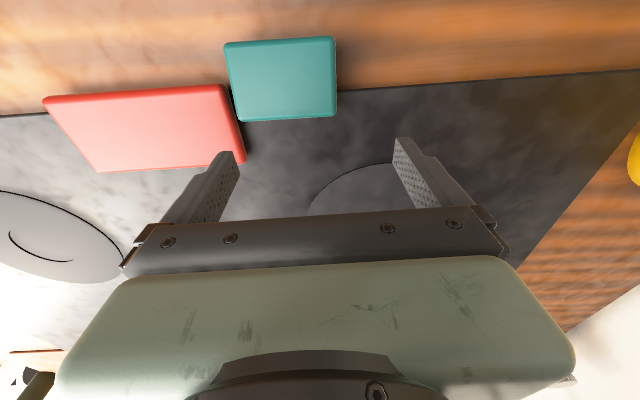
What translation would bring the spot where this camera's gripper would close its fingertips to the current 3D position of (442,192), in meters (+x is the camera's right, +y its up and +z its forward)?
(0.059, -0.027, -0.058)

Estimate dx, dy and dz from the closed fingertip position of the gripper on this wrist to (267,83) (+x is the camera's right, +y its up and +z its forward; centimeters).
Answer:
(-4.7, 8.2, 5.8)

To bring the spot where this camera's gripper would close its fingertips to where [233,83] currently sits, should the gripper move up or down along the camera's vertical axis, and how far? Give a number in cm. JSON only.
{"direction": "up", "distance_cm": 8.2}

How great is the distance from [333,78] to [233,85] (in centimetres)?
9.7

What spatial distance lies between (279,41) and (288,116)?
0.210 feet

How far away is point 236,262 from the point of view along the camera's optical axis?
0.217 ft

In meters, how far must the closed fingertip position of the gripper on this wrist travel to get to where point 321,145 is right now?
0.16

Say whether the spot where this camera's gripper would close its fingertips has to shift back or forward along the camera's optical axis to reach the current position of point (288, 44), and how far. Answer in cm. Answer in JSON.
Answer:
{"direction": "forward", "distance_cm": 4.4}

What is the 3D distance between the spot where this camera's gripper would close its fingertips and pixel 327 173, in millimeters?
181

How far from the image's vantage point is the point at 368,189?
35.5 cm

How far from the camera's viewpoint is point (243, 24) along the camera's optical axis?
9.30 inches

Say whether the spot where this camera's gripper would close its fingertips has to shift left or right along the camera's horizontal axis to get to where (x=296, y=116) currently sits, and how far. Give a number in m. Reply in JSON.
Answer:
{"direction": "left", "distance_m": 0.020}

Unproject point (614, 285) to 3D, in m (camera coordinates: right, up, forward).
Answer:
(0.749, -0.217, 0.578)

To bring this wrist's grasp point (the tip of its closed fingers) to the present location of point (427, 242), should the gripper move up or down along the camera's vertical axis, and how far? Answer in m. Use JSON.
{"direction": "down", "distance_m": 0.043}

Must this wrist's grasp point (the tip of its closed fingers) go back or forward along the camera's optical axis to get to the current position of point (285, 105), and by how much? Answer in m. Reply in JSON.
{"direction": "forward", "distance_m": 0.067}

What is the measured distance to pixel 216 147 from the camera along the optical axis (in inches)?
11.37

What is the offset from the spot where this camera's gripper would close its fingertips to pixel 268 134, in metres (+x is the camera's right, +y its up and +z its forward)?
(-0.064, 0.056, 0.140)

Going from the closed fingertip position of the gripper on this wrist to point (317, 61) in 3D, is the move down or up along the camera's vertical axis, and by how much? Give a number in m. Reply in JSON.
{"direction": "up", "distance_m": 0.098}

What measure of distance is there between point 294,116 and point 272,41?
0.07 m

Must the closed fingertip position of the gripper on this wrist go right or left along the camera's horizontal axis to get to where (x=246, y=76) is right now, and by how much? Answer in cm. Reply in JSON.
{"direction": "left", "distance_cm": 6.6}
